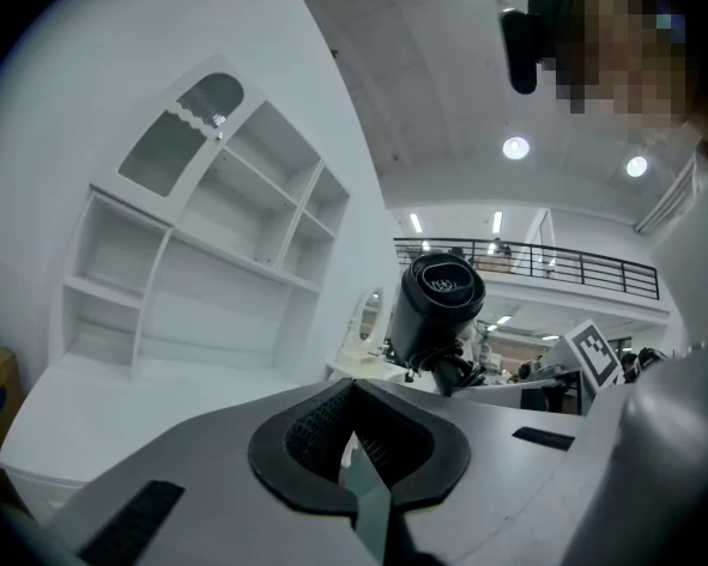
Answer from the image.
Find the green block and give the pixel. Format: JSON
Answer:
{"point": null}
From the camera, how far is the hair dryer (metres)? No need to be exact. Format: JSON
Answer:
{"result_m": 0.14}
